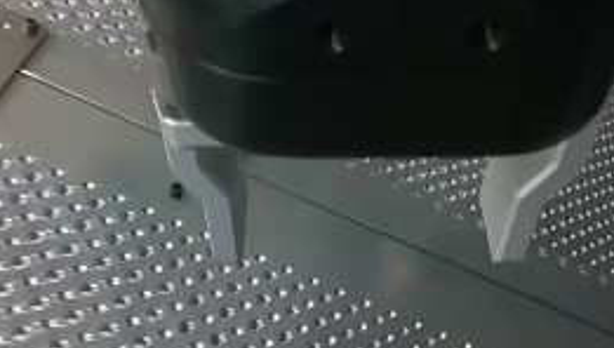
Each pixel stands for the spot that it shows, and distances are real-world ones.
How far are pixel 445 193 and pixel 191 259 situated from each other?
0.24 metres

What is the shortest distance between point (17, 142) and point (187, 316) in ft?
0.51

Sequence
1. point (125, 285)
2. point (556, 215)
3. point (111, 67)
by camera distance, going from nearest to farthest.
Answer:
point (125, 285) → point (111, 67) → point (556, 215)

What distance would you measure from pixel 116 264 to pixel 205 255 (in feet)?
0.19

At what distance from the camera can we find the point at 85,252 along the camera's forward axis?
16.71 inches

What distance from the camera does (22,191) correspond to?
43.5 centimetres

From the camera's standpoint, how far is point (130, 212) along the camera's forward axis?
456 millimetres

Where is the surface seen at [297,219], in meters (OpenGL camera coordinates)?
(-0.007, -0.033, -0.509)

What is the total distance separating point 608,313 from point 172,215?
0.36m

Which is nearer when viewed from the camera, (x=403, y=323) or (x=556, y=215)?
(x=403, y=323)

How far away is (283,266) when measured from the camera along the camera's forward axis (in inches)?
18.80

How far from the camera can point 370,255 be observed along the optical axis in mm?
515

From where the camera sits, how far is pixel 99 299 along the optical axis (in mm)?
408

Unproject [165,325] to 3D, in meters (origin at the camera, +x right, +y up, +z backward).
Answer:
(-0.082, -0.089, -0.414)

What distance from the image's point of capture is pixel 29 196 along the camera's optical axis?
43.4cm

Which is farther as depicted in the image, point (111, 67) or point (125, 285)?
point (111, 67)

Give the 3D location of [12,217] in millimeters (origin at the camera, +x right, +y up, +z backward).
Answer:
(-173, -26, -421)

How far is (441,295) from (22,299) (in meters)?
0.28

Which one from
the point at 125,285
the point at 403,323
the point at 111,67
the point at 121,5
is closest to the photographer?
the point at 125,285

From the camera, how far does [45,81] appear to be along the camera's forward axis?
500mm

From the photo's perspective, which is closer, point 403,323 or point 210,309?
point 210,309

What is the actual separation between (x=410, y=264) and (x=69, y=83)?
0.28 meters

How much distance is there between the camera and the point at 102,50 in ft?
1.78
